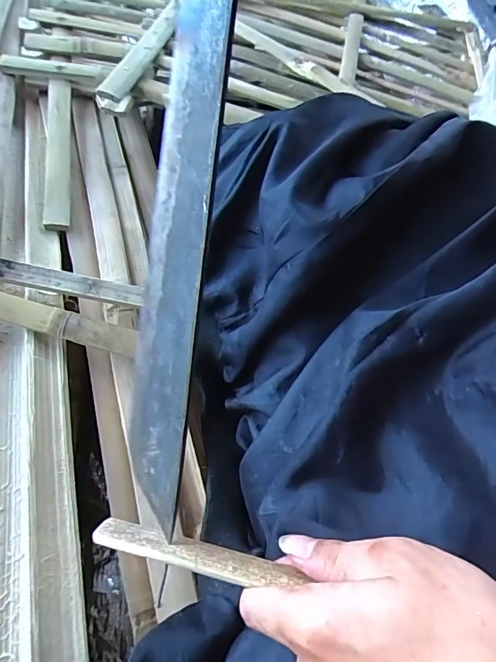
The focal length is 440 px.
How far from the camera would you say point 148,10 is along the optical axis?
1.992ft

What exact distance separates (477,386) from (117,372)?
26.2cm

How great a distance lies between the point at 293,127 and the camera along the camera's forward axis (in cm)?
33.6

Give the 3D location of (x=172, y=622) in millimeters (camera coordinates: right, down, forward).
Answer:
(-41, 157, 239)

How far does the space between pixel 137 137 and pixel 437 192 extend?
0.369 m

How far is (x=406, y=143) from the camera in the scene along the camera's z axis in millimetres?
335

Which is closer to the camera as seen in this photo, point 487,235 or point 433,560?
point 433,560

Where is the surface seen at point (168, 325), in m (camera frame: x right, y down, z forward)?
(-0.036, -0.003, 0.201)

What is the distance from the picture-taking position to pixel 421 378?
0.283 metres

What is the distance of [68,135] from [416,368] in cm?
42.6

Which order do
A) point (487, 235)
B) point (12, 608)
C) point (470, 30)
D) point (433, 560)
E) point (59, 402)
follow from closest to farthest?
point (433, 560), point (12, 608), point (487, 235), point (59, 402), point (470, 30)

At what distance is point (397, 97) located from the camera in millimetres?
618

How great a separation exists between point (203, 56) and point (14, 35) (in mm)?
534

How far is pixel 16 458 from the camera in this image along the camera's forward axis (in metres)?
0.299

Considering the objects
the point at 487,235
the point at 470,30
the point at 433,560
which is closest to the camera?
the point at 433,560

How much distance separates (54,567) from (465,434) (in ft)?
0.844

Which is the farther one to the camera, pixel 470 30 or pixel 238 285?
pixel 470 30

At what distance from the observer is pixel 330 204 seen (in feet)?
0.993

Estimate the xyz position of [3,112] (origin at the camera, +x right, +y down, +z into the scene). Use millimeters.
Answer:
(-254, -227, 461)

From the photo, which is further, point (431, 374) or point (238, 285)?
point (238, 285)

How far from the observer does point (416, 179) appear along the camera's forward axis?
11.60 inches

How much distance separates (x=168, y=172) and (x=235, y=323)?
7.48 inches

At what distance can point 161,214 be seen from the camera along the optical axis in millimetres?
194
